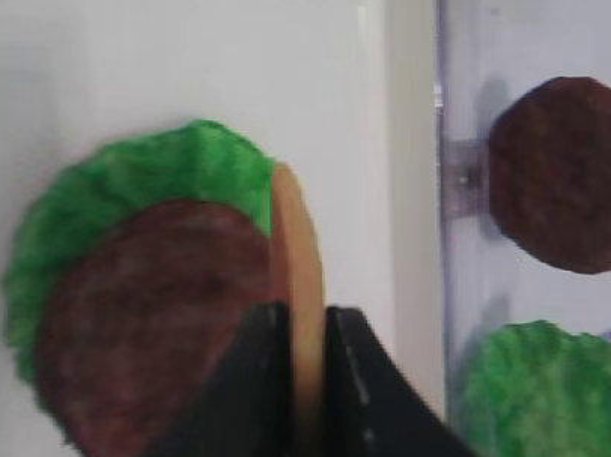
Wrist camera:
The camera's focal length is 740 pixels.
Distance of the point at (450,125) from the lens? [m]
Roughly 0.355 m
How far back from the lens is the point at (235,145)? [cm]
Roughly 26.6 cm
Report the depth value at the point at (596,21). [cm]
Roughly 40.5 cm
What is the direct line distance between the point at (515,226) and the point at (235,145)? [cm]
Roughly 15.4 cm
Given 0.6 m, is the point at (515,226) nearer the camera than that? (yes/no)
Yes
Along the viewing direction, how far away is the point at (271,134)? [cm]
Roughly 30.1 cm
